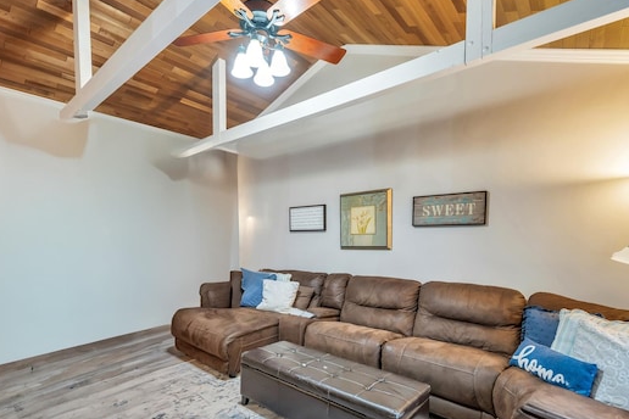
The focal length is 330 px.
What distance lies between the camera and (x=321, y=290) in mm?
3784

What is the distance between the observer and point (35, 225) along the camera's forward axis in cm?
328

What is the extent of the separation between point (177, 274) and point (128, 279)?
0.69m

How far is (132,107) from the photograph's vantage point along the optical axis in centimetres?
395

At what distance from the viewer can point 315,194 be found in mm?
4354

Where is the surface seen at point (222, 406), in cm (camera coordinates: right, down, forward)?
(-71, 151, 240)

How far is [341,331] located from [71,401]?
227cm

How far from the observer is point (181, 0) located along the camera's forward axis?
1.65 meters

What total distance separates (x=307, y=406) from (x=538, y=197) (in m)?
2.48

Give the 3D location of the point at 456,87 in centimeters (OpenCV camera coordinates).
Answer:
(136, -117, 328)

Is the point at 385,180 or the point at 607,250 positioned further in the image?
the point at 385,180

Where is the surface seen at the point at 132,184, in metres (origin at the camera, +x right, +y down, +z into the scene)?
(-2.39, -0.32, 4.14)

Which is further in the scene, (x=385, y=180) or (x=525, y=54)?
(x=385, y=180)

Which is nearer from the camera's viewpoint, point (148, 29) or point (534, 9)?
point (148, 29)

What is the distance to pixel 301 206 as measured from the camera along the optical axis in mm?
4482

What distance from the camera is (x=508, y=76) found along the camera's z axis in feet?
9.90

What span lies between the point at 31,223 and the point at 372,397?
3.71 meters

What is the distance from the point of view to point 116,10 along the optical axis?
2.75 meters

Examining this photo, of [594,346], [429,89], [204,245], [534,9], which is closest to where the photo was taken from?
[594,346]

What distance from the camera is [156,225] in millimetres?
4375

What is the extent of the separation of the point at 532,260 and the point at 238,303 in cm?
304

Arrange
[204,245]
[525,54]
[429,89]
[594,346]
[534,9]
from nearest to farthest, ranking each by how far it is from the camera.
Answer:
[594,346] → [534,9] → [525,54] → [429,89] → [204,245]

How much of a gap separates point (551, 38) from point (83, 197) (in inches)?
173
